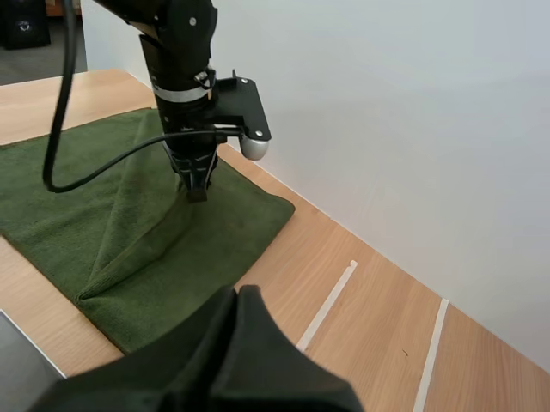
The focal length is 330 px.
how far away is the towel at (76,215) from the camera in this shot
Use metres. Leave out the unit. 0.449
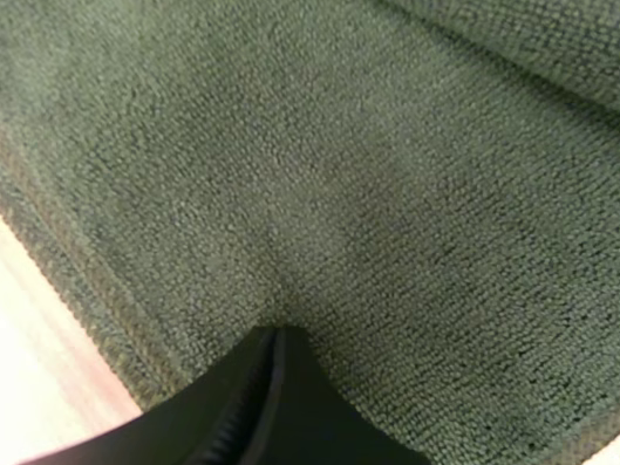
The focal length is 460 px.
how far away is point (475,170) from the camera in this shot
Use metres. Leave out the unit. 0.162
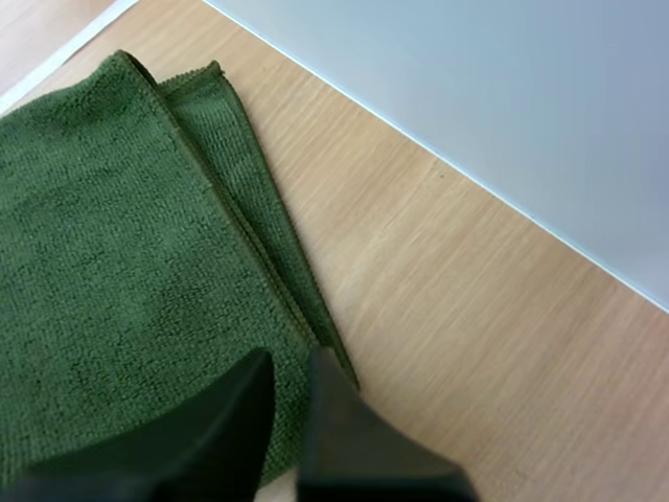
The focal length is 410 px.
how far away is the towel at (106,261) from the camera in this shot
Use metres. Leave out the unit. 0.155
